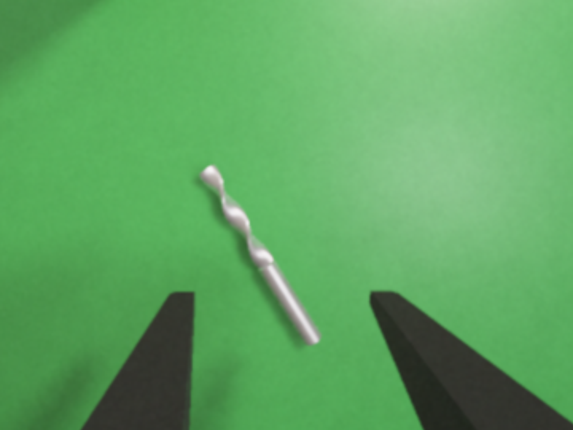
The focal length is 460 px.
How far away from the viewer does the spot at pixel x=430, y=102 sit? Roughly is fine. Tell me briefly. Answer: Depth: 7 inches.
Can you tell how far the spot at pixel x=395, y=281 is from the camera? Roughly is fine. Tell me briefly. Answer: Somewhere near 8 inches.
What's the depth to the spot at pixel x=498, y=156? Roughly is fine. Answer in a sentence. Answer: I'd say 7 inches.
Distance from the spot at pixel x=242, y=3 to the spot at pixel x=325, y=109? Roughly is fine. Tell me briefly. Answer: roughly 2 inches
At what distance from the camera does the spot at pixel x=506, y=201 appear? Roughly is fine. Tell me briefly. Answer: Roughly 8 inches.
Estimate how far from the lens the spot at pixel x=424, y=260 is. Roughly is fine. Tell me briefly. Answer: Approximately 8 inches.
how far away is the spot at pixel x=325, y=109 from the camera in this shot
Roughly is fine. Tell me briefly. Answer: Roughly 7 inches from the viewpoint.
